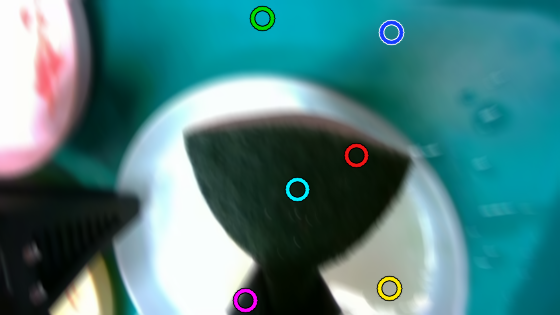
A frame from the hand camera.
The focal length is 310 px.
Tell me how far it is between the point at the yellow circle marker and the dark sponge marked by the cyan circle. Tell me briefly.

Somewhere around 12.1 centimetres.

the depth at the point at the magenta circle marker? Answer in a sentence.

Its depth is about 6.6 centimetres.

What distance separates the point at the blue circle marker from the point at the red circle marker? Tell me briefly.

Straight line: 9.5 centimetres.

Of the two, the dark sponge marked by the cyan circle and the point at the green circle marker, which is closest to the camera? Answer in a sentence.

The dark sponge marked by the cyan circle is the nearer one.

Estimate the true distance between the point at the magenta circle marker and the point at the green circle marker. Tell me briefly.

~13.5 centimetres

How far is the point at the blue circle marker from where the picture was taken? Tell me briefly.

Somewhere near 13.9 centimetres.

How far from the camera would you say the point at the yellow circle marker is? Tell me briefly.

Estimated at 16.0 centimetres.

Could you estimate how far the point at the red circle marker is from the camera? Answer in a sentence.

The depth is 7.0 centimetres.

